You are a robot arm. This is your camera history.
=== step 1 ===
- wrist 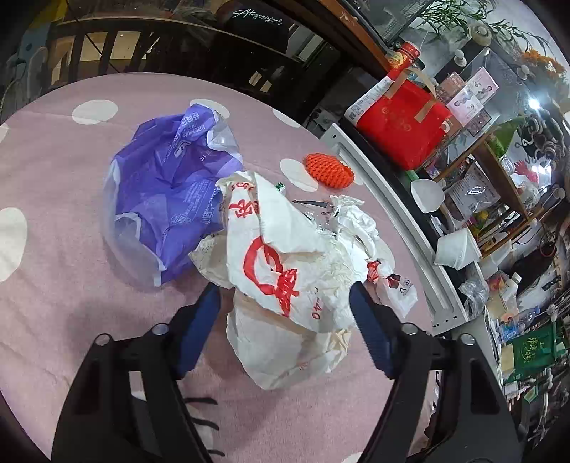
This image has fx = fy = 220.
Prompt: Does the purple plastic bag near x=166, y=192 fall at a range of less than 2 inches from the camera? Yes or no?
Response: No

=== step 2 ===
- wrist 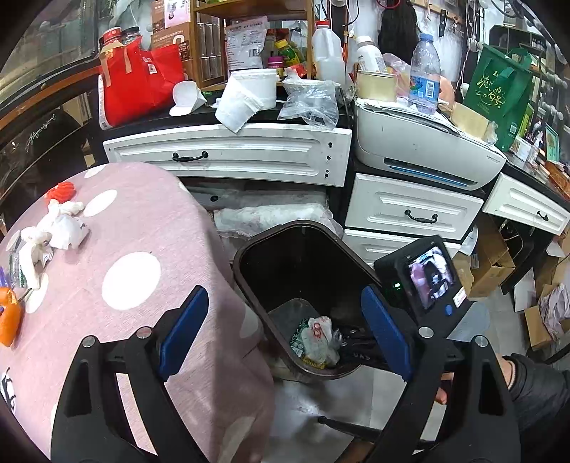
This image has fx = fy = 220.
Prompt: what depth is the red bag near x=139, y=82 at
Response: 15.8 inches

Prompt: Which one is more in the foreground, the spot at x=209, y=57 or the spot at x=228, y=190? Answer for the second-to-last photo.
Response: The spot at x=228, y=190

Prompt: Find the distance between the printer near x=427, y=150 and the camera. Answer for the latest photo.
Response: 14.6 inches

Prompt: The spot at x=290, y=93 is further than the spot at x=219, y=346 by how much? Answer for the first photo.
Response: 35.7 inches

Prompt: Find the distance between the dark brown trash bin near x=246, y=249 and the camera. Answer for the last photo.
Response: 16.2 inches

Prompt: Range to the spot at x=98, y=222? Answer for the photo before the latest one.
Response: 5.0 inches

